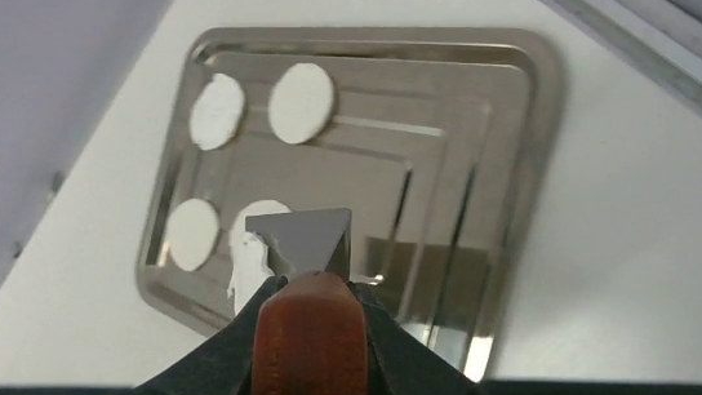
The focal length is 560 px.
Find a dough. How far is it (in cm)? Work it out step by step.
Location: (302, 93)
Edges: (301, 63), (301, 142)
Apparent size = 142 - 63 = 79 px
Real size ~ 6.4 cm
Distance from the camera = focal length * real size / apparent size = 560 * 6.4 / 79 = 45.4 cm
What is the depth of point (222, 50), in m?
0.512
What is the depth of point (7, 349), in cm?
70.0
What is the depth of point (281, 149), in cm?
45.1
